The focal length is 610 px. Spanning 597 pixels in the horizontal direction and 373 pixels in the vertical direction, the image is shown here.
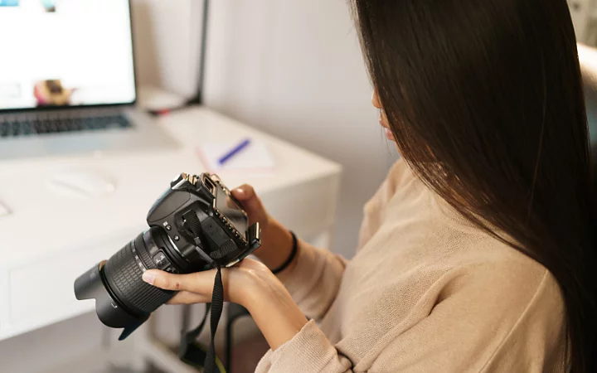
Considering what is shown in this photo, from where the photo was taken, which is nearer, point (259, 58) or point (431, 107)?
point (431, 107)

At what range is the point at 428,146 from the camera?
0.61 m

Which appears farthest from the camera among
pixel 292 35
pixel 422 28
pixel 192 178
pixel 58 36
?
pixel 292 35

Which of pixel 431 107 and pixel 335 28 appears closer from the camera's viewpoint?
pixel 431 107

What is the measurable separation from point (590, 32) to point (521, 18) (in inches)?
18.9

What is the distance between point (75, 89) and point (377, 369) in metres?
0.81

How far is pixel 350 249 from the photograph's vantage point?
4.69ft

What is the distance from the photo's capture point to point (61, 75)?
113cm

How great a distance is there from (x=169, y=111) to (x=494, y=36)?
92cm

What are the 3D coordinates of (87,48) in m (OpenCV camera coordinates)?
(-0.40, -0.26, 1.14)

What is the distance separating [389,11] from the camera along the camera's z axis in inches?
23.0

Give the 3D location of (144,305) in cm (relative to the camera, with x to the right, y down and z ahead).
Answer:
(-18, 14, 72)

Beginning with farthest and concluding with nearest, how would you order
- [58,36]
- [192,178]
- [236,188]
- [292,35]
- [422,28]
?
[292,35], [58,36], [236,188], [192,178], [422,28]

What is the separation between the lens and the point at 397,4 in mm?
577

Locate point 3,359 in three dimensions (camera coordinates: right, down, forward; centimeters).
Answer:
(-65, 38, 134)

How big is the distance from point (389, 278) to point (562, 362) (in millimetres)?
210

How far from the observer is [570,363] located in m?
0.67

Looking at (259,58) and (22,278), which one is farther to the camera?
(259,58)

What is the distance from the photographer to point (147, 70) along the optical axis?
5.01 feet

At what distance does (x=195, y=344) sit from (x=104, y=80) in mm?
547

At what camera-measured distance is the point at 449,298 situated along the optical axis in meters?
0.62

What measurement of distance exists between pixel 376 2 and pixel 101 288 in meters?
0.45

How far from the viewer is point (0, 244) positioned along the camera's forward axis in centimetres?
78
